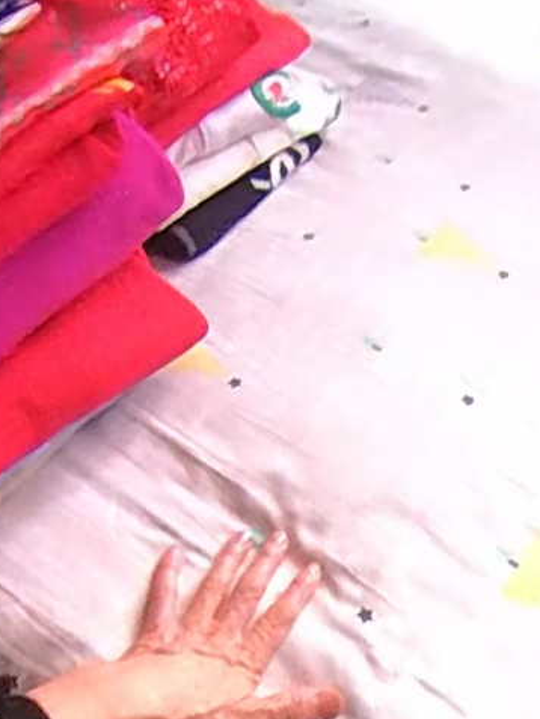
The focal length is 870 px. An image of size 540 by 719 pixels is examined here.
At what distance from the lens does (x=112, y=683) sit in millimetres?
471

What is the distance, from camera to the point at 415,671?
0.527 m

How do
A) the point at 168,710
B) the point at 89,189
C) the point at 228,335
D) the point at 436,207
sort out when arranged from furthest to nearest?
the point at 436,207, the point at 228,335, the point at 89,189, the point at 168,710

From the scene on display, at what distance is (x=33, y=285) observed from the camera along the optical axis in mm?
610

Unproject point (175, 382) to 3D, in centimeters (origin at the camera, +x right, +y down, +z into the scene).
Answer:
(-7.3, 1.8, 69.2)

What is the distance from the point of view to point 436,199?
2.724 feet

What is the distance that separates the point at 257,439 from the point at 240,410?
0.031 m

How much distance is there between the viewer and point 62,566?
0.591 meters

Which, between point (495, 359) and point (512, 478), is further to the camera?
point (495, 359)

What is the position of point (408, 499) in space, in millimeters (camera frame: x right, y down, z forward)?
(101, 102, 621)

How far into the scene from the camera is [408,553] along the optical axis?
590 millimetres

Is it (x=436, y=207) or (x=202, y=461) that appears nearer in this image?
(x=202, y=461)

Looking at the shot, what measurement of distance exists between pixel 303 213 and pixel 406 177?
11.2 centimetres

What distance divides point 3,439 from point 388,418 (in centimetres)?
27.6

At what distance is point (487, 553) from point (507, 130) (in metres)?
0.489

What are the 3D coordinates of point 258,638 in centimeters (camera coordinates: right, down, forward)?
(-0.7, 17.8, 54.8)

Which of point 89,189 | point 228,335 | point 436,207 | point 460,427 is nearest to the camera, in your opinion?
point 89,189

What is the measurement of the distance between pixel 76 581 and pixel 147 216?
26.4cm

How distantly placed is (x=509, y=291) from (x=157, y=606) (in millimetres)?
406

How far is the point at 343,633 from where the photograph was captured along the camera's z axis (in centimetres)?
55.0

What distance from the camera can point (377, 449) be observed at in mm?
648

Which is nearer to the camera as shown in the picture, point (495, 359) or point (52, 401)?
point (52, 401)

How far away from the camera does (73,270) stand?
0.631m
